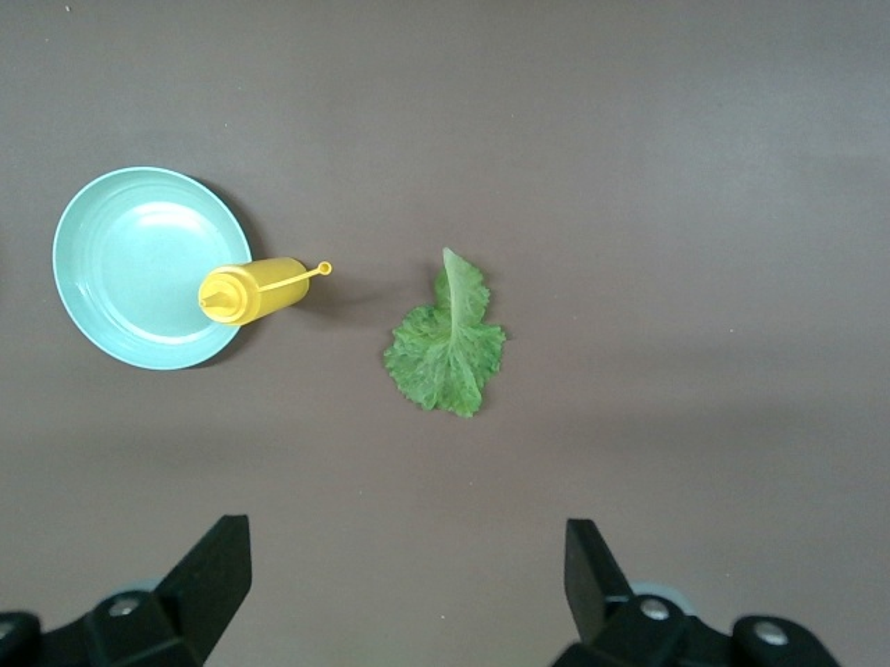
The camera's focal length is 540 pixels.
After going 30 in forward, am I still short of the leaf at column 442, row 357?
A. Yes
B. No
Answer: B.
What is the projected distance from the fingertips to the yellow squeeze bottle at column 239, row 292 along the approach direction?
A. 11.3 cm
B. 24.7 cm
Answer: B.
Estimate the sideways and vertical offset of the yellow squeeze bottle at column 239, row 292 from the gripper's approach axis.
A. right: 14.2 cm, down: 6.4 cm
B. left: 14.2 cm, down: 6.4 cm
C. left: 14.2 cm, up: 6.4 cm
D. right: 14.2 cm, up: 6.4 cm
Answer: C.
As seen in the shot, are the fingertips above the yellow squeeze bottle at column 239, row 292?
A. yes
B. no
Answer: B.
